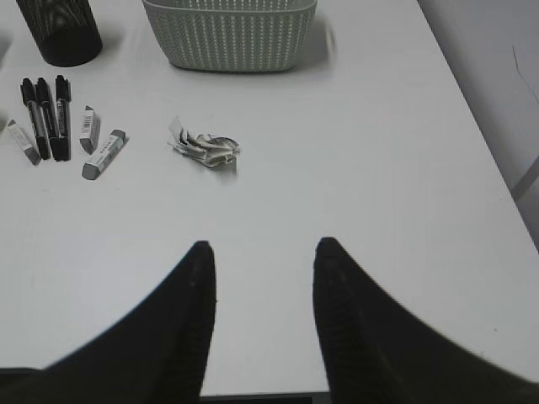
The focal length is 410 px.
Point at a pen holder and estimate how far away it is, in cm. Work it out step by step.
Pixel: (62, 25)
Opposite edges: (34, 38), (93, 15)
Span in the image = sqrt((93 - 34)^2 + (38 - 15)^2) = 63 px
True span ≈ 7.3 cm
Depth = focal length * true span / span in the image = 410 * 7.3 / 63 = 47.5 cm
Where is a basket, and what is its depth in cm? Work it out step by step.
Pixel: (214, 35)
Opposite edges: (155, 36), (306, 36)
Span in the image = 306 - 155 = 151 px
True span ≈ 17.6 cm
Depth = focal length * true span / span in the image = 410 * 17.6 / 151 = 47.8 cm
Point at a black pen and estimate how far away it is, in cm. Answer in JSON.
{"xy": [62, 84], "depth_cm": 49.0}
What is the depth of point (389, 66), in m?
0.53
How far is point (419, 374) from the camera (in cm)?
6.1
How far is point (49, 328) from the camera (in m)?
0.33
